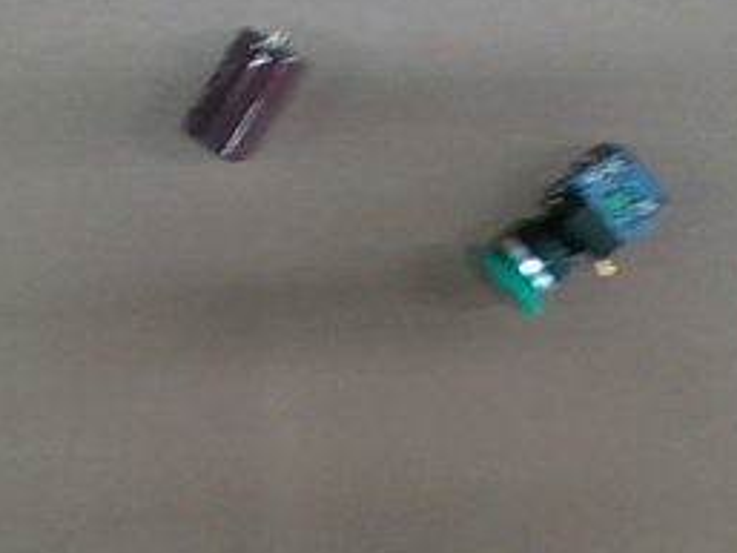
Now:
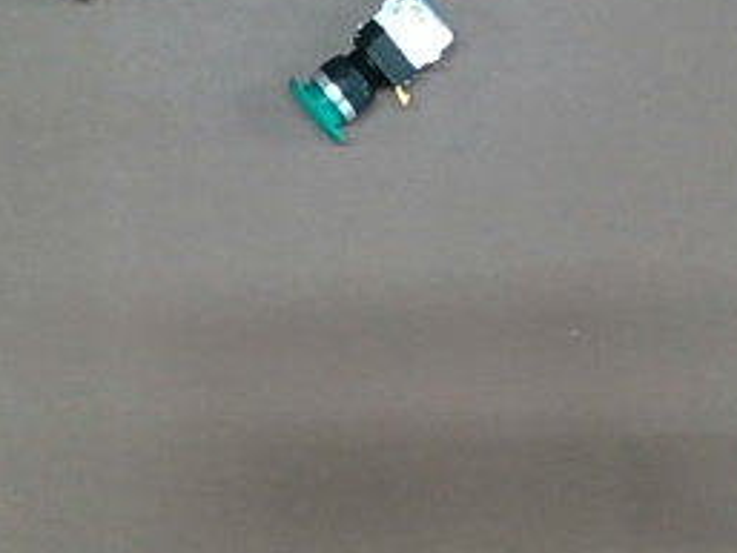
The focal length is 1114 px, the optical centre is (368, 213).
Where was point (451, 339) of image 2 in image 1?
[636, 502]
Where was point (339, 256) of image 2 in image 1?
[521, 422]
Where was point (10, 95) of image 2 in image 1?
[162, 262]
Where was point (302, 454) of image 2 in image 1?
out of view
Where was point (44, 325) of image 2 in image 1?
[204, 498]
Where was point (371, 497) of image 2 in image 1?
out of view
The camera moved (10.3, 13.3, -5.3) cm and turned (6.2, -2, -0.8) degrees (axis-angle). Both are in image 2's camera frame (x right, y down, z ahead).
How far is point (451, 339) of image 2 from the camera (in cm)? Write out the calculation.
Match in image 1: (636, 502)
Lens distortion: small
With the camera's turn undone = (636, 502) rotated by (-6.2, 2, 0.8) degrees = (683, 643)
Shift in y = 643 − 339 = 304 px
Pixels from centre = 643 − 213 = 430 px
Depth = (focal length × move down − pixels from centre × move ahead) / shift = (1114 × 13.3 − 430 × (-5.3)) / 304 = (14816.2 − (-2279)) / 304 = 17095.2 / 304 = 56.2 cm
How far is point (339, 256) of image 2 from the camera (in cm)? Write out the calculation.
Match in image 1: (521, 422)
Lens distortion: small
With the camera's turn undone = (521, 422) rotated by (-6.2, 2, 0.8) degrees = (562, 554)
Shift in y = 554 − 256 = 298 px
Pixels from centre = 554 − 213 = 341 px
Depth = (focal length × move down − pixels from centre × move ahead) / shift = (1114 × 13.3 − 341 × (-5.3)) / 298 = (14816.2 − (-1807.3)) / 298 = 16623.5 / 298 = 55.8 cm
